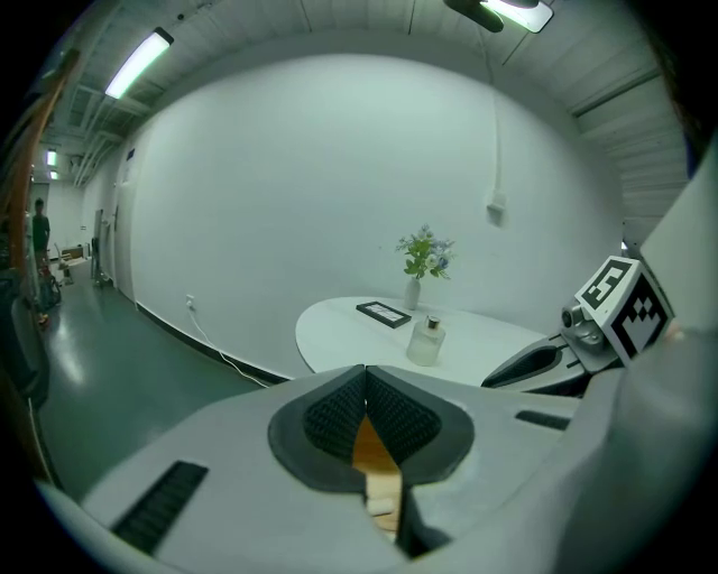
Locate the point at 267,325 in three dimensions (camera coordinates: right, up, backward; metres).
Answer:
(-0.520, -0.230, -0.856)

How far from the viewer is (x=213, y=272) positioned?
2.662 ft

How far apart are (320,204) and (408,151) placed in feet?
1.585

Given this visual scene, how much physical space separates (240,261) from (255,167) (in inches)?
19.80

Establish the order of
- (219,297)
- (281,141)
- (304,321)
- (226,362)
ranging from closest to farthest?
1. (304,321)
2. (281,141)
3. (219,297)
4. (226,362)

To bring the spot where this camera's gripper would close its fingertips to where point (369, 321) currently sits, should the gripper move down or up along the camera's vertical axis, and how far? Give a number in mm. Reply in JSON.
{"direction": "down", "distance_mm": 54}

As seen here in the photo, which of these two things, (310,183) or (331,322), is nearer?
(331,322)

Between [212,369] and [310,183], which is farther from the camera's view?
[212,369]

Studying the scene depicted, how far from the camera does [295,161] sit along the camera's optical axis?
67.7 centimetres

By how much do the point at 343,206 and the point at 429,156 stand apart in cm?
47.4

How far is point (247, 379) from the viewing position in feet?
2.941

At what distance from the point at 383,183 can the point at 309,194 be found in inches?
13.43

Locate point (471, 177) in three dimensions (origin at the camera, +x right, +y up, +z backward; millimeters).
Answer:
(539, 522, -659)

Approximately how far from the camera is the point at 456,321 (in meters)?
0.621

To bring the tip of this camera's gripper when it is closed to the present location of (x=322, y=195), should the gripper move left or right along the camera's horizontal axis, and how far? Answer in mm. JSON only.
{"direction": "left", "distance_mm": 184}

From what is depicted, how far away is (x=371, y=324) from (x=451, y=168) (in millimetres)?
799

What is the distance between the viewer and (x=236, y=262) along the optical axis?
79.2 cm

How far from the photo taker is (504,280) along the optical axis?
745 millimetres

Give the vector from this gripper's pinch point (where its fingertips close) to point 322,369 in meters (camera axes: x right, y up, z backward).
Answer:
(-0.072, -0.088, -0.149)

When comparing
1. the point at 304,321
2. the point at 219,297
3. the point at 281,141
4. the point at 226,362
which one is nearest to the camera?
the point at 304,321

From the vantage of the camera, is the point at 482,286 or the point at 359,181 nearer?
the point at 359,181

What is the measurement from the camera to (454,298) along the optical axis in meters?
0.777

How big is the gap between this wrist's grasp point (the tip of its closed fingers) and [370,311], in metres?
0.425

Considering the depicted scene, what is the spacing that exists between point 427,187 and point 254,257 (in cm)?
91.3

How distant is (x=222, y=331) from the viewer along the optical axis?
0.890 meters

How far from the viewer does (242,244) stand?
0.771m

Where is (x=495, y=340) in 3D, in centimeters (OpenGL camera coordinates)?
(47.5, -19.9, -49.2)
